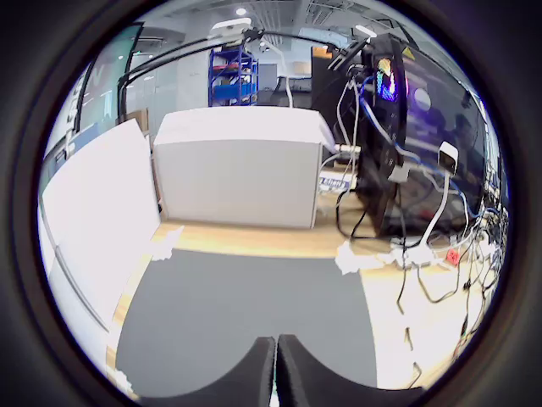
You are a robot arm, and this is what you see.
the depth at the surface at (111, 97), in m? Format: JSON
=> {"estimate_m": 2.032}
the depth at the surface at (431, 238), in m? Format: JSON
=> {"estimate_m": 0.452}
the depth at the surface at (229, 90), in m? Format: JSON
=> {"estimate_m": 3.472}
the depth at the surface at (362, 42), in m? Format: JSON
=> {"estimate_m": 0.301}
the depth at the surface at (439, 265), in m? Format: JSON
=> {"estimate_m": 0.367}
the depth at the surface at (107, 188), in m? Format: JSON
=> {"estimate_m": 0.295}
